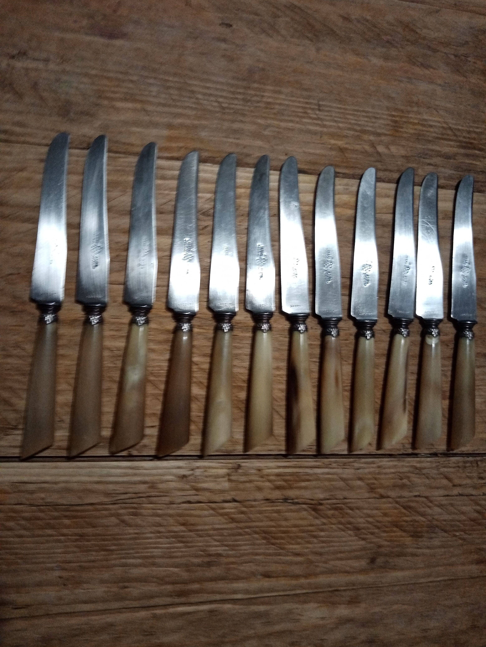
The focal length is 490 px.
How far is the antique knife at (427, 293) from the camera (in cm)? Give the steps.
Edges: (430, 172), (429, 444)
Physical size parallel to the image plane ≈ 23.2 cm
Size in pixels = √((430 - 429)² + (444 - 172)²) = 272 px
Distance = focal length × physical size / size in pixels = 490 × 23.2 / 272 = 41.8 cm
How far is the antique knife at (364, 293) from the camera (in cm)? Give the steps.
Edges: (365, 171), (362, 449)
Physical size parallel to the image plane ≈ 23.2 cm
Size in pixels = √((365 - 362)² + (449 - 171)²) = 278 px
Distance = focal length × physical size / size in pixels = 490 × 23.2 / 278 = 40.9 cm
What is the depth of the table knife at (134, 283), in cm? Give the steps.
Edges: (152, 143), (124, 450)
Physical size parallel to the image plane ≈ 23.3 cm
Size in pixels = √((152 - 124)² + (450 - 143)²) = 308 px
Distance = focal length × physical size / size in pixels = 490 × 23.3 / 308 = 37.1 cm
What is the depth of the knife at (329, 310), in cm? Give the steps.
Edges: (325, 166), (331, 450)
Physical size parallel to the image plane ≈ 23.2 cm
Size in pixels = √((331 - 325)² + (450 - 166)²) = 284 px
Distance = focal length × physical size / size in pixels = 490 × 23.2 / 284 = 40.0 cm
